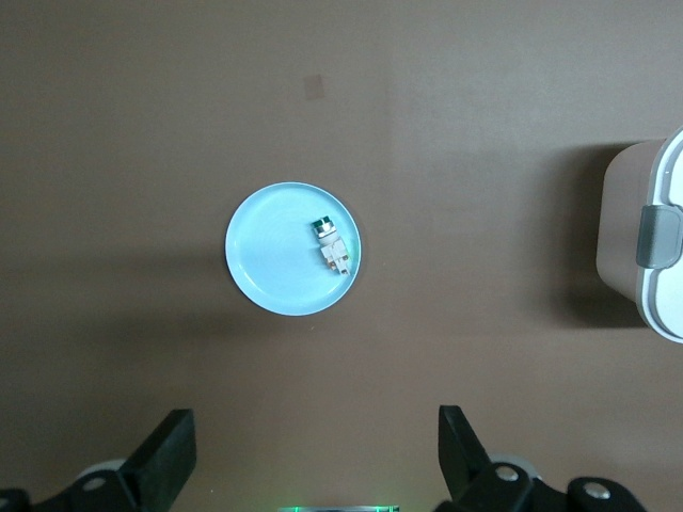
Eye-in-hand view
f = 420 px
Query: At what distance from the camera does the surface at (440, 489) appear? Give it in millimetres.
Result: roughly 653mm
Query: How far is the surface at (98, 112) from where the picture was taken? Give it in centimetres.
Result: roughly 54.5cm
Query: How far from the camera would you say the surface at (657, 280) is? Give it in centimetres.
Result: roughly 42.1cm
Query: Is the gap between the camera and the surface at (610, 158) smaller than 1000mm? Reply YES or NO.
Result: YES
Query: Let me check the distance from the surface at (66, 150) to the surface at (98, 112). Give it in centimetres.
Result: roughly 7.0cm
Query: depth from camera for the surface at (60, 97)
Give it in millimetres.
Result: roughly 543mm
